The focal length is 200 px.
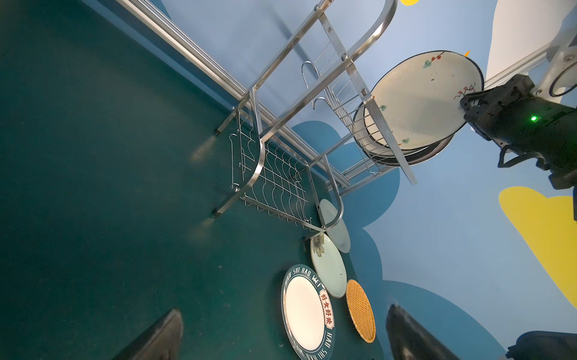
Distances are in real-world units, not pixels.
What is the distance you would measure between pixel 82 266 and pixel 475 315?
0.92m

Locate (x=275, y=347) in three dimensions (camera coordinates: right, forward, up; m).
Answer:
(-0.017, 0.372, -0.262)

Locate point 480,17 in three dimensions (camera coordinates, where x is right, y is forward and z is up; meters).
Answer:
(0.528, 0.546, 0.453)

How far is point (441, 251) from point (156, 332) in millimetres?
866

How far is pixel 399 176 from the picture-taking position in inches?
33.73

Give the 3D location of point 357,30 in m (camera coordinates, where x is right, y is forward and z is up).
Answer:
(0.188, 0.516, 0.398)

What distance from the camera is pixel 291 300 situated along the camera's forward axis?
1.459 ft

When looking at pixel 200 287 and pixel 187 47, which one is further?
pixel 187 47

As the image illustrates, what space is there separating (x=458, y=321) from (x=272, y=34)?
933 mm

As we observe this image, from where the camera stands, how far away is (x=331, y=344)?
47.1 cm

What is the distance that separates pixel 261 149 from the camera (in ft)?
1.13

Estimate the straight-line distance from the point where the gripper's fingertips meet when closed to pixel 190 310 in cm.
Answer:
25.9

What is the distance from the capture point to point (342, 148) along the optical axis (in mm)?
905

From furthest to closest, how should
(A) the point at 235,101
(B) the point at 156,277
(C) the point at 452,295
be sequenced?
1. (C) the point at 452,295
2. (A) the point at 235,101
3. (B) the point at 156,277

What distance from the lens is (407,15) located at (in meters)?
0.51

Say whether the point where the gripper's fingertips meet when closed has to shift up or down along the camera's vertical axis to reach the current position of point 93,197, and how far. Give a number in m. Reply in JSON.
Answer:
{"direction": "up", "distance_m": 0.049}

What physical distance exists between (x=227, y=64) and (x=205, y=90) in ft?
0.28

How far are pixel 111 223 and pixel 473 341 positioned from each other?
36.38 inches

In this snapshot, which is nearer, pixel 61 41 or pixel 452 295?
pixel 61 41

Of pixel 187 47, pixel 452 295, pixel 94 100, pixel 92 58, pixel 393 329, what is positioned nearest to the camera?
pixel 393 329

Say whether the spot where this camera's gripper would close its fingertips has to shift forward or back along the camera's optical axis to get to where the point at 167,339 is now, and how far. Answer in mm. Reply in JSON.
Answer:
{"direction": "back", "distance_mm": 18}

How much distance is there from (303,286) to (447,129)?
429 mm

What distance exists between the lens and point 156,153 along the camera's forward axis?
1.155 feet

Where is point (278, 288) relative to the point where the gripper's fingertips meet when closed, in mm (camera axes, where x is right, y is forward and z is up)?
(-14, 344, -138)

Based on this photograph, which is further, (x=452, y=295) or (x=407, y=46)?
(x=452, y=295)

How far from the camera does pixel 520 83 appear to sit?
263 millimetres

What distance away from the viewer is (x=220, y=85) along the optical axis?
500mm
